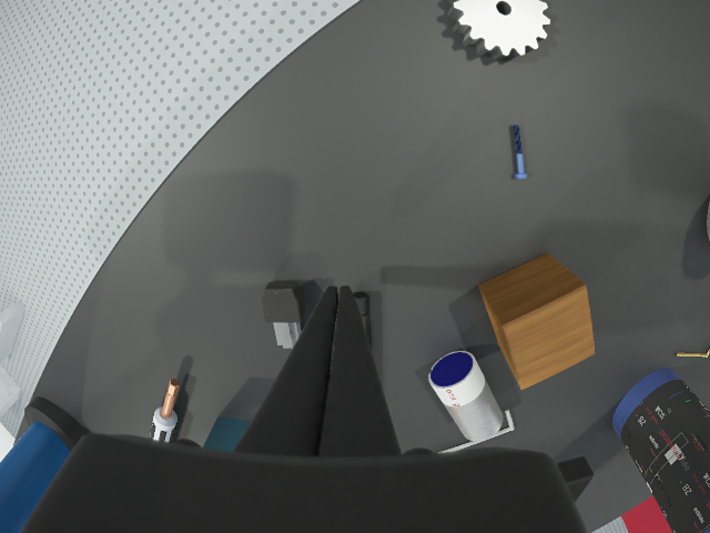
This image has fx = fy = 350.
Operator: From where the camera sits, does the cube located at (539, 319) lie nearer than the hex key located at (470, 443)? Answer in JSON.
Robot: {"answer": true}
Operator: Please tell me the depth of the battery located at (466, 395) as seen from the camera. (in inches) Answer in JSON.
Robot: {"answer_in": 6.1}
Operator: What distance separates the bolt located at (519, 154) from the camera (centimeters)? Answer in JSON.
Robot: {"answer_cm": 13.4}
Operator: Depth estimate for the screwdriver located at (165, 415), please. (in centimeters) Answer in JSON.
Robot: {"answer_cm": 19.6}
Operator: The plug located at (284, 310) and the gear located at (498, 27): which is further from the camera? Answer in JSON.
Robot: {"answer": "plug"}
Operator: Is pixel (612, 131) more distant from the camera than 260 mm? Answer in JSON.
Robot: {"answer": false}
